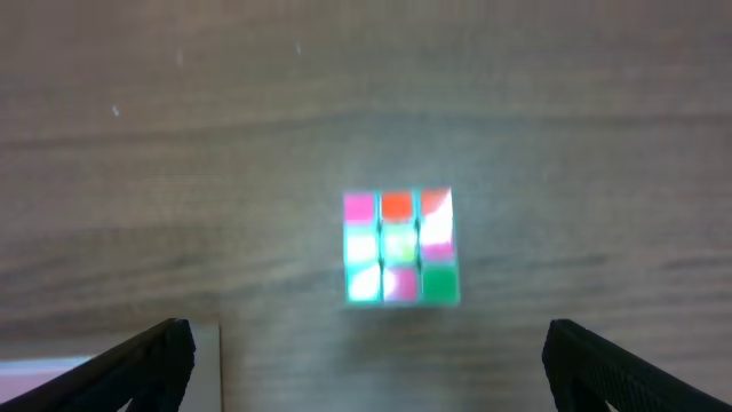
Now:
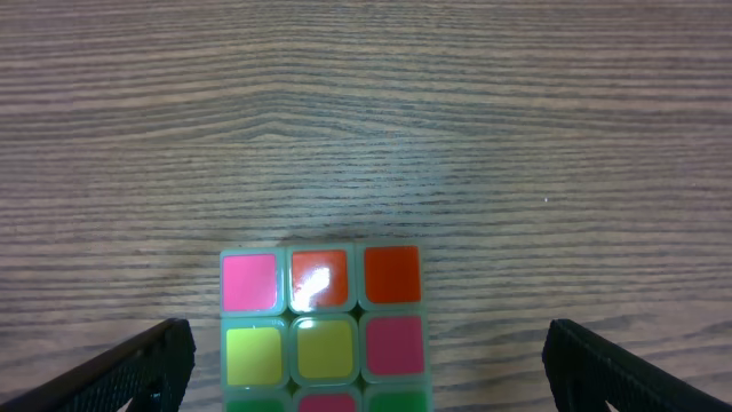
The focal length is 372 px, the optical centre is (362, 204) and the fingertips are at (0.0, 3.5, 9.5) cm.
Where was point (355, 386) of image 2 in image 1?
[415, 265]
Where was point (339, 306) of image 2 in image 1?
[407, 220]
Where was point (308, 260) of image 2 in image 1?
[391, 197]
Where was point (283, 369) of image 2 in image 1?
[377, 252]
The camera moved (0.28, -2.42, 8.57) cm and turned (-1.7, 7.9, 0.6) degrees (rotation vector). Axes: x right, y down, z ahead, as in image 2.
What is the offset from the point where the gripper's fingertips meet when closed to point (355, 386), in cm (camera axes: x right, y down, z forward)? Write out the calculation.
Match in image 1: (415, 265)
Lens distortion: small
Without the rotation = (415, 265) rotated by (1.7, -7.9, -0.6) degrees = (364, 253)
Shift in y = 253 - 386 = -133 px
Pixels from centre = 253 - 204 = 49 px
Depth = (focal length * move down - pixels from centre * move ahead) / shift = (372 * (-2.42) - 49 * 8.57) / (-133) = (-900.24 - 419.93) / (-133) = -1320.17 / (-133) = 9.9 cm
Right of the camera = (x - centre x) * depth / focal length = (355 - 362) * 9.9 / 372 = -0.2 cm
Down from the camera = (y - centre y) * depth / focal length = (386 - 204) * 9.9 / 372 = 4.8 cm
Offset = (right, down, depth) - fingertips = (-0.2, 4.8, 9.9) - (0.0, 3.5, 9.5) = (-0.2, 1.3, 0.4) cm
Between the fingers? maybe
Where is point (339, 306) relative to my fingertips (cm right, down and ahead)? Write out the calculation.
Match in image 1: (407, 220)
Lens distortion: small
Without the rotation = (407, 220) rotated by (1.7, -7.9, -0.6) degrees = (356, 209)
Shift in y = 209 - 306 = -97 px
Pixels from centre = 209 - 204 = 5 px
Depth = (focal length * move down - pixels from centre * move ahead) / shift = (372 * (-2.42) - 5 * 8.57) / (-97) = (-900.24 - 42.85) / (-97) = -943.09 / (-97) = 9.7 cm
Right of the camera = (x - centre x) * depth / focal length = (339 - 362) * 9.7 / 372 = -0.6 cm
Down from the camera = (y - centre y) * depth / focal length = (306 - 204) * 9.7 / 372 = 2.7 cm
Offset = (right, down, depth) - fingertips = (-0.6, 2.7, 9.7) - (0.0, 3.5, 9.5) = (-0.6, -0.8, 0.2) cm
Between the fingers? maybe
